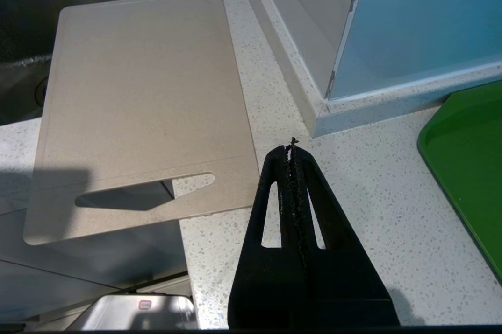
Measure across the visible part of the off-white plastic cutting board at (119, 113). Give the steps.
Physical size ≈ 26.6 cm
Endpoints: (41, 128), (241, 92)
Apparent size = √((241 − 41)² + (128 − 92)²) = 203 px
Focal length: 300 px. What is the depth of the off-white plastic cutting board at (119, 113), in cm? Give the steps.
Depth = focal length × physical size ÷ apparent size = 300 × 26.6 ÷ 203 = 39.3 cm
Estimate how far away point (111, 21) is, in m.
0.48
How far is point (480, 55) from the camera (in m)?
0.34
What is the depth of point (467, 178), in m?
0.34
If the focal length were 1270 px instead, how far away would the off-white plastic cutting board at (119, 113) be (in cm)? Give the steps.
Depth = focal length × physical size ÷ apparent size = 1270 × 26.6 ÷ 203 = 166.4 cm
